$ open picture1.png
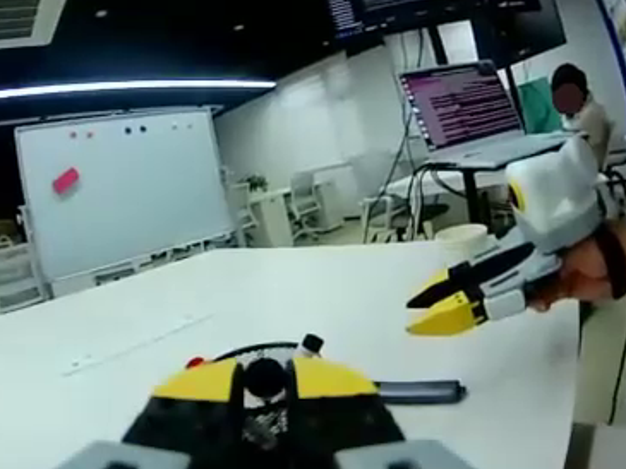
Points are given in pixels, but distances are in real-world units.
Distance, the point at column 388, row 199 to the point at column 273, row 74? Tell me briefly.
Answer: About 13.4 ft, straight-line.
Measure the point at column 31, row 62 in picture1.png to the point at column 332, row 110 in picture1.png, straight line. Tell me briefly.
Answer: About 13.4 ft apart.
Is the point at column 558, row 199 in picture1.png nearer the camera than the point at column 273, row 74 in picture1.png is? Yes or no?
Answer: Yes
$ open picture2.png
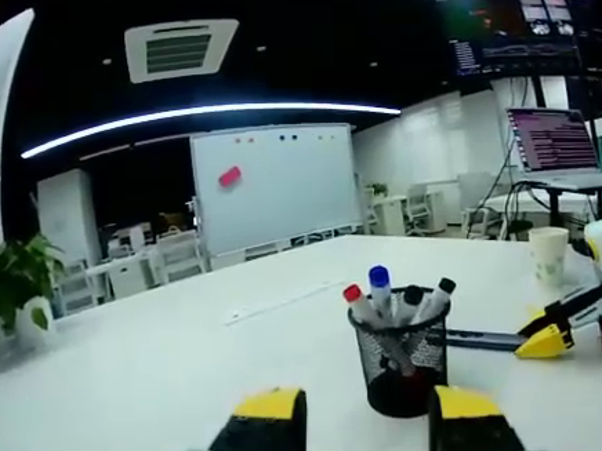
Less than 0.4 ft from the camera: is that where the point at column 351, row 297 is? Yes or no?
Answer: No
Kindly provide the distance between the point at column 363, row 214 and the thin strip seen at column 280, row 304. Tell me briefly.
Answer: Roughly 3.9 ft.
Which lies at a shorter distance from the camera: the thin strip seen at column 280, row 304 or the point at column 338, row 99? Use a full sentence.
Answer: It looks like the thin strip seen at column 280, row 304 is nearer.
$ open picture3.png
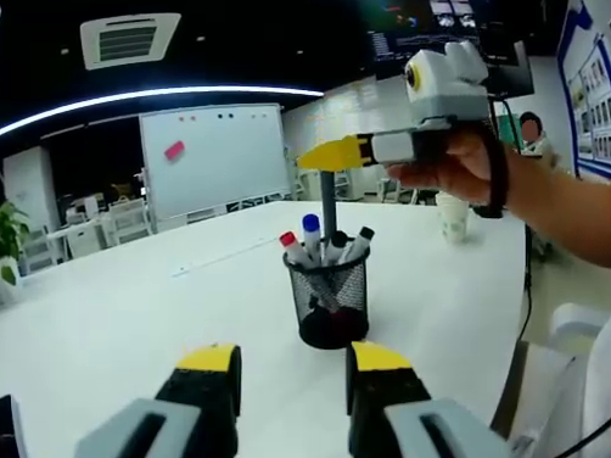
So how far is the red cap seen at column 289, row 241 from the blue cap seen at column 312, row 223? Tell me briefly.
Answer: Looks like 0.1 ft.
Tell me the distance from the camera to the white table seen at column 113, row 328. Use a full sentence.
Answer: The white table seen at column 113, row 328 sits about 1.0 ft away.
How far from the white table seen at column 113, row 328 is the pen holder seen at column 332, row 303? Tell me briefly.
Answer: 1.2 ft or so.
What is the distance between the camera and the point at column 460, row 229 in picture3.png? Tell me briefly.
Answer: 1.4 ft from the camera.
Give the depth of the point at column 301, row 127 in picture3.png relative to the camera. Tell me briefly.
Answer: 19.7 ft from the camera.
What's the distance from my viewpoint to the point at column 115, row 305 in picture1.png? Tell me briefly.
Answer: That's 2.6 ft.
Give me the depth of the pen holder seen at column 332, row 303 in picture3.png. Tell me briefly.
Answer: It's about 0.8 ft away.
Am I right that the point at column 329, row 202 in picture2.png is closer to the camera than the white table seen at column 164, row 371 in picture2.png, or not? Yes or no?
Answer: No
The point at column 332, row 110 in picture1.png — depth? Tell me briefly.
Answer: 16.8 ft, roughly.
